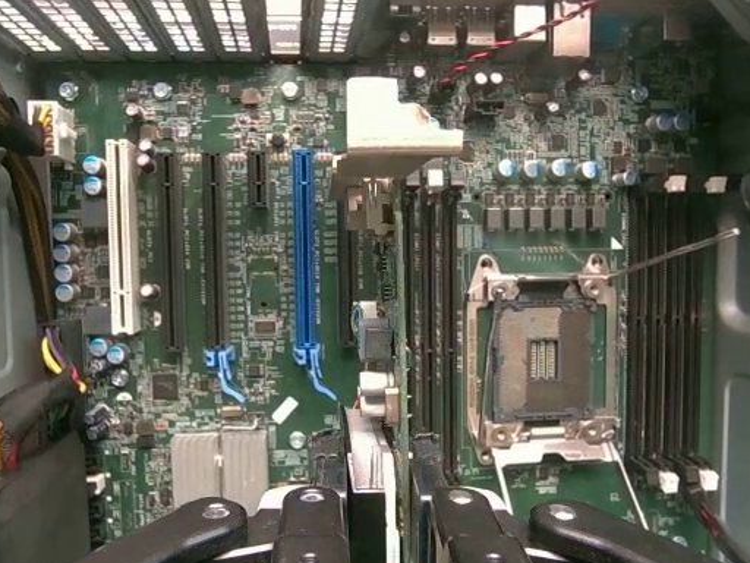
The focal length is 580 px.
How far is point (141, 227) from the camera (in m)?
0.27
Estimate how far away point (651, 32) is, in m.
0.27
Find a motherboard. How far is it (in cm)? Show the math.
Position in the image: (246, 299)
Edge pixels: (57, 290), (625, 296)
Span in the image = sqrt((625 - 57)**2 + (296 - 290)**2) = 568 px
True span ~ 27.0 cm
Depth = focal length * true span / span in the image = 580 * 27.0 / 568 = 27.6 cm
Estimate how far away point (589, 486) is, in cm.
28.9
